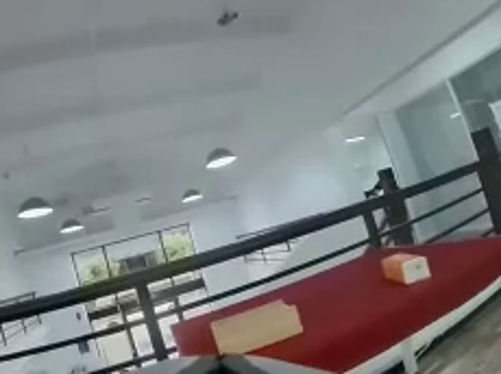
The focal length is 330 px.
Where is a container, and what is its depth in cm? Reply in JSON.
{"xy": [258, 327], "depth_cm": 84.4}
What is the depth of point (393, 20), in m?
2.939
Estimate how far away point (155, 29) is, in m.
3.783
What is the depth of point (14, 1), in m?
2.675
